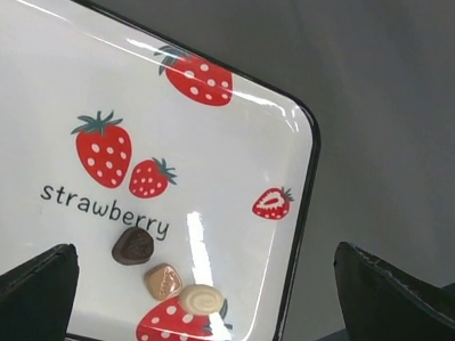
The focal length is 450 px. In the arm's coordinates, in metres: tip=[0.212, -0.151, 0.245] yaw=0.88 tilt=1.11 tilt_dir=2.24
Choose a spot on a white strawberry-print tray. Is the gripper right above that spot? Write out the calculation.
White strawberry-print tray: pixel (40, 122)
Where the gripper would land: (97, 272)
Gap right in the picture ≈ -0.051 m
Gap up in the picture ≈ 0.117 m
Picture right, in the arm's axes = (cos(yaw), sin(yaw)) = (cos(0.88), sin(0.88)) = (0.637, 0.771)
Picture up, in the arm's axes = (-sin(yaw), cos(yaw)) = (-0.771, 0.637)
Move = gap right × picture right + gap up × picture up = -0.051 × (0.637, 0.771) + 0.117 × (-0.771, 0.637) = (-0.123, 0.035) m
Target = tip + move = (0.212, -0.151) + (-0.123, 0.035) = (0.089, -0.116) m
Distance to move = √((-0.123)² + 0.035²) = 0.128 m
Lined up (within 0.02 m)? 0.128 ≥ 0.02, so no
